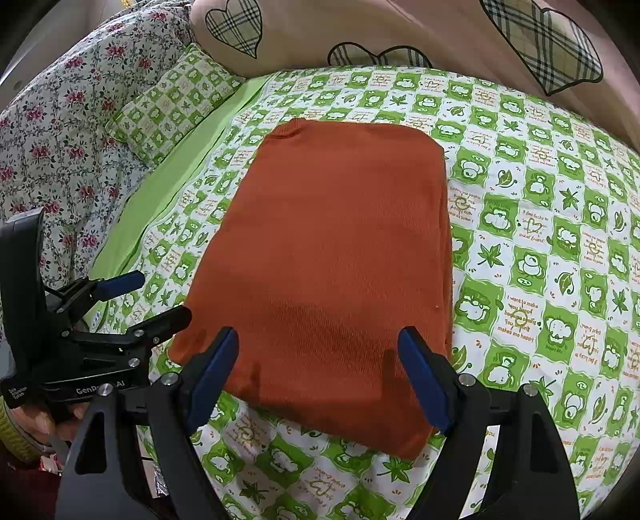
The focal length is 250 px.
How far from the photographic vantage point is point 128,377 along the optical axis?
8.2cm

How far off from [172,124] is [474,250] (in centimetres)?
60.4

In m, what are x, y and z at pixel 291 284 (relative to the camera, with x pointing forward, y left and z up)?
(0.166, 0.018, -0.014)

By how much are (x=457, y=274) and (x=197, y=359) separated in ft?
0.583

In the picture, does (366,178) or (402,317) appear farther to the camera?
(366,178)

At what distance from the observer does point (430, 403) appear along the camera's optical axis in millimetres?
73

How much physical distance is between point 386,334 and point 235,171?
0.927 feet

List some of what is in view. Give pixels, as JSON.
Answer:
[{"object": "bed", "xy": [540, 208]}]

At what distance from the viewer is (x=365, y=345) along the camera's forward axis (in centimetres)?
13.5

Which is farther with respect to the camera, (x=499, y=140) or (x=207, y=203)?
(x=207, y=203)

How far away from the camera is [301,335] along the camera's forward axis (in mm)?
150

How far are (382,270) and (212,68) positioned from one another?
1.978 feet

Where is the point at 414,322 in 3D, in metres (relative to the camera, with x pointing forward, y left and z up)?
(0.132, -0.056, -0.034)

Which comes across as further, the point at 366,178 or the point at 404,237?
the point at 366,178

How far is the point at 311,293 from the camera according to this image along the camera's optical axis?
15.8cm

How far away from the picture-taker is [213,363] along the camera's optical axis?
0.270 ft

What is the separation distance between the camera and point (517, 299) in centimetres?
13.5

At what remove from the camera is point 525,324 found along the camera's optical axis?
12.2 centimetres
